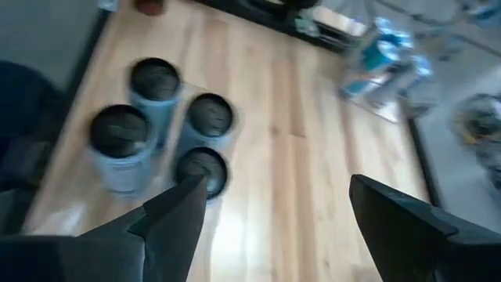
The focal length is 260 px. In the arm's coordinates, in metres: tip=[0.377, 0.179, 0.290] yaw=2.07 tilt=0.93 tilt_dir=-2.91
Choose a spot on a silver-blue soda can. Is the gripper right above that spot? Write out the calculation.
Silver-blue soda can: pixel (209, 122)
Where the gripper would land: (189, 255)
Gap right in the picture ~ -0.015 m (measured in the arm's xy plane; from this camera angle, the point appears right of the landing spot)
Gap up in the picture ~ 0.111 m
Picture right, in the arm's axes = (cos(yaw), sin(yaw)) = (cos(2.07), sin(2.07)) = (-0.479, 0.878)
Picture up, in the arm's axes = (-sin(yaw), cos(yaw)) = (-0.878, -0.479)
Move = gap right * picture right + gap up * picture up = -0.015 * (-0.479, 0.878) + 0.111 * (-0.878, -0.479) = (-0.090, -0.066) m
Target = tip + move = (0.377, 0.179) + (-0.090, -0.066) = (0.287, 0.113) m
Distance to move = sqrt((-0.090)**2 + (-0.066)**2) = 0.112 m
Lined up (within 0.02 m)? 0.112 >= 0.02, so no
